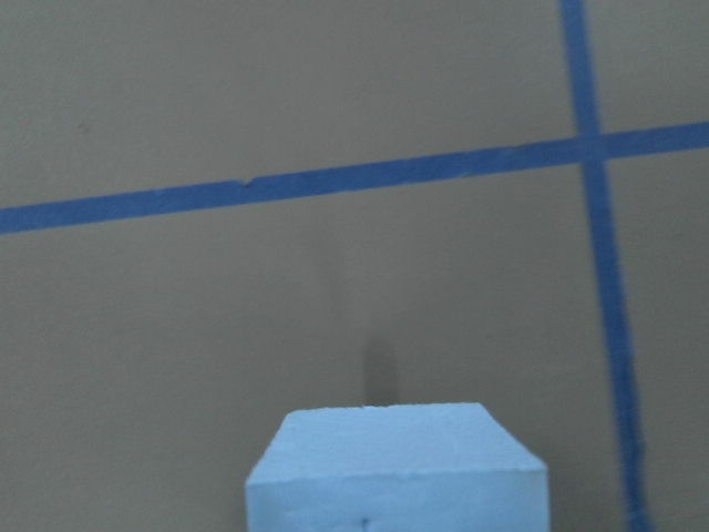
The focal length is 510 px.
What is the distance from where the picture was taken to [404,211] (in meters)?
0.20

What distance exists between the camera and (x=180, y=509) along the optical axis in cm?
19.4

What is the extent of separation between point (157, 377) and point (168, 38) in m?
0.13

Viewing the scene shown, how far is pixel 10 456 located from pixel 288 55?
189mm

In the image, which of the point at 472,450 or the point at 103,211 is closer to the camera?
the point at 472,450

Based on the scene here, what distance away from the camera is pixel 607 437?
0.634 ft

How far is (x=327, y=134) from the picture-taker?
0.20 metres

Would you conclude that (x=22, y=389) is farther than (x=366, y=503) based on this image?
Yes

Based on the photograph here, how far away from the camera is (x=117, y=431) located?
0.20m

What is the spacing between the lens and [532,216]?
19.8 cm

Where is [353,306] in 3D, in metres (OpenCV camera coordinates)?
(0.000, 0.015, 0.197)

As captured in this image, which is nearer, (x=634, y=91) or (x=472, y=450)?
(x=472, y=450)

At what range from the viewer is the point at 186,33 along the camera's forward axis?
20.5 centimetres

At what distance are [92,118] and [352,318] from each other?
0.13 meters

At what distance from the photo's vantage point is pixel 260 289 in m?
0.20

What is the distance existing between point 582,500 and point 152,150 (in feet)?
0.70

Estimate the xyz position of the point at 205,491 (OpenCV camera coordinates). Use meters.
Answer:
(-0.056, 0.084, 0.194)

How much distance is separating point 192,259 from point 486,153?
0.399 feet

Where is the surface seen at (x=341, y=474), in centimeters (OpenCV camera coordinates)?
(-0.3, 4.1, 10.1)

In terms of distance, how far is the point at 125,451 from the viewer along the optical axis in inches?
7.72

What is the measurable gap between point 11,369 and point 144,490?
0.07 meters
